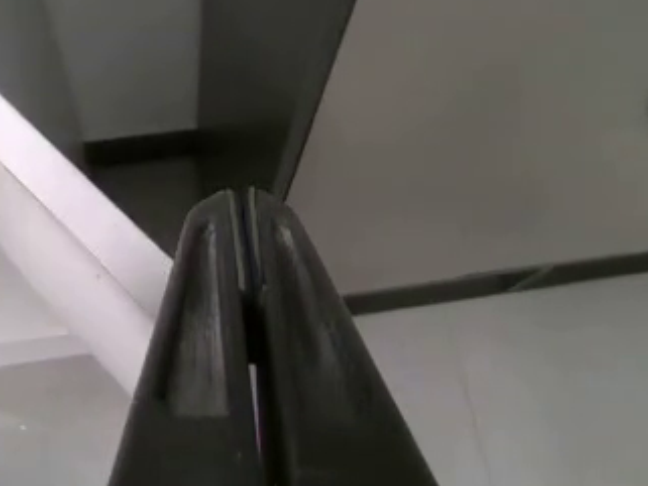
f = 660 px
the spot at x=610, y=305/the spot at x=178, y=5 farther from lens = the spot at x=610, y=305
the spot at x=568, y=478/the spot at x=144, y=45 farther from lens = the spot at x=568, y=478
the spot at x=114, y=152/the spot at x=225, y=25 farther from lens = the spot at x=114, y=152
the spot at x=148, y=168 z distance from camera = 43.3 inches
